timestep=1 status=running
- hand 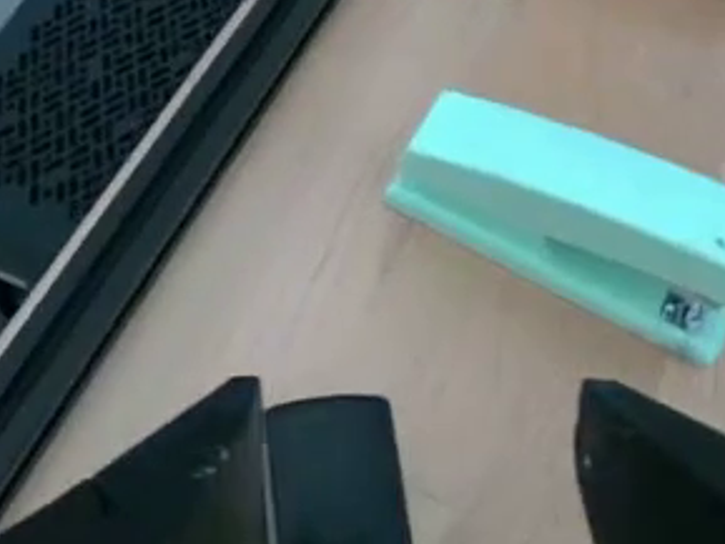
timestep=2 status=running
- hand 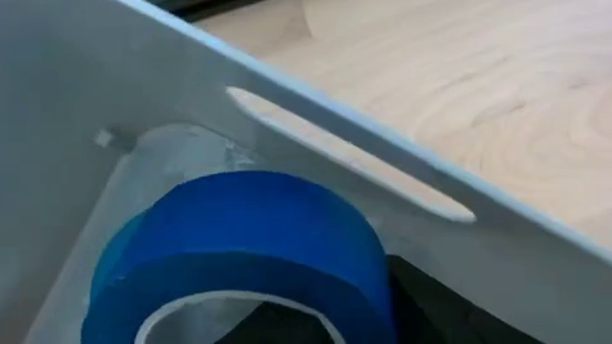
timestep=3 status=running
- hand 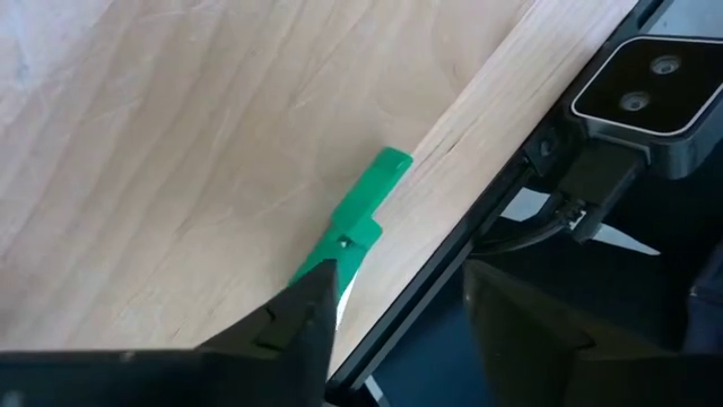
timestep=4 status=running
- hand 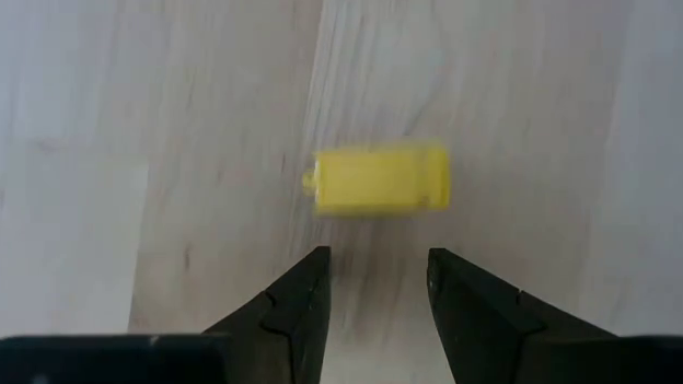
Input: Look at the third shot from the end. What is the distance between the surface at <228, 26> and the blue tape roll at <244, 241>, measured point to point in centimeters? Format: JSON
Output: {"result_cm": 10.0}
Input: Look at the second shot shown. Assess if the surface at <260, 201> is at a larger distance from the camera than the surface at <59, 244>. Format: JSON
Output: {"result": false}
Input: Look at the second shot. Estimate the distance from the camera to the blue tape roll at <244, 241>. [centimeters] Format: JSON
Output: {"result_cm": 7.1}
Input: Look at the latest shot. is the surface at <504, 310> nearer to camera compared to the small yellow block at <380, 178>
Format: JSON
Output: {"result": true}
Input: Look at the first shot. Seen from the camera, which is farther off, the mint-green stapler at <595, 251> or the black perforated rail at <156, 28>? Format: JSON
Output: {"result": "black perforated rail"}
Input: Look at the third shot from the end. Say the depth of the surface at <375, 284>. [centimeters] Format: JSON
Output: {"result_cm": 7.7}
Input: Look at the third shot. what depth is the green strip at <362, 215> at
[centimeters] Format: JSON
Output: {"result_cm": 12.2}
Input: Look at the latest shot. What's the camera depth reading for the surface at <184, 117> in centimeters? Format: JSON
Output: {"result_cm": 10.7}
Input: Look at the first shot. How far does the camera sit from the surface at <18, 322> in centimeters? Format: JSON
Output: {"result_cm": 22.5}
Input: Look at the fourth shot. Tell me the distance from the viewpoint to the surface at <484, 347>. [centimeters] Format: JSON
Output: {"result_cm": 7.0}
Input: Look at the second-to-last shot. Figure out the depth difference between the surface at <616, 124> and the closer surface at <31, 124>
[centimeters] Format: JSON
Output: {"result_cm": 5.8}
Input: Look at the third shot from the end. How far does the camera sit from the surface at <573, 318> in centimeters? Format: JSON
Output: {"result_cm": 8.0}
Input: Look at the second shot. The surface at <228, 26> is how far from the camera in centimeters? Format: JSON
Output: {"result_cm": 14.8}
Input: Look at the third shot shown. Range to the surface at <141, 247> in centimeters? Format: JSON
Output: {"result_cm": 10.6}
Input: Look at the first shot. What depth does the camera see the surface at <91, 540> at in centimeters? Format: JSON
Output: {"result_cm": 6.4}
